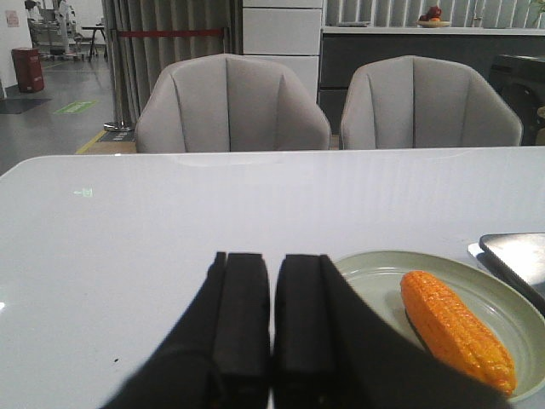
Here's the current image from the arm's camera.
- the plate located at (375, 273) depth value: 17 in
- pixel (372, 116) distance from viewpoint: 46 in
- pixel (244, 338) camera depth: 3 in
- distance camera to pixel (359, 100): 44 in
- Euclidean pixel (359, 100)–pixel (235, 59): 14 in
